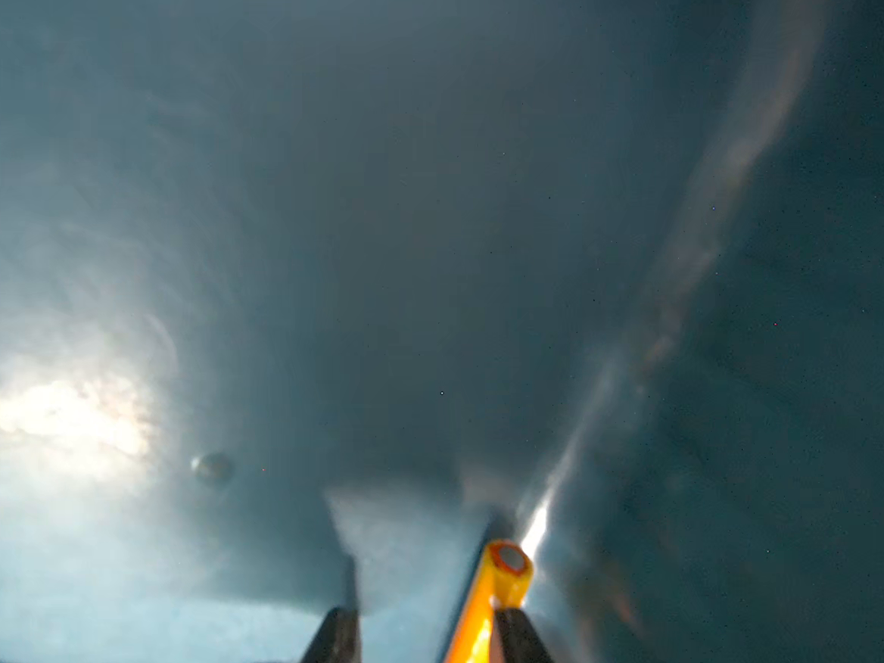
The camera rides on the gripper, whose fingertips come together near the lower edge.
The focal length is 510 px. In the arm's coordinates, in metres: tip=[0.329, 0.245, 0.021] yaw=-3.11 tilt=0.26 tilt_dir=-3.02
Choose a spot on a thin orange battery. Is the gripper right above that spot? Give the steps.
Thin orange battery: at (474, 642)
Where the gripper would land: (407, 599)
Gap right in the picture ≈ 0.012 m
Gap up in the picture ≈ -0.006 m
Picture right, in the arm's axes = (cos(yaw), sin(yaw)) = (cos(-3.11), sin(-3.11)) = (-1.000, -0.032)
Picture up, in the arm's axes = (-sin(yaw), cos(yaw)) = (0.032, -1.000)
Move = gap right × picture right + gap up × picture up = 0.012 × (-1.000, -0.032) + (-0.006) × (0.032, -1.000) = (-0.012, 0.006) m
New position = tip + move = (0.329, 0.245) + (-0.012, 0.006) = (0.317, 0.251) m
Length of the move = √((-0.012)² + 0.006²) = 0.013 m
Lined up (within 0.02 m)? 0.013 < 0.02, so yes
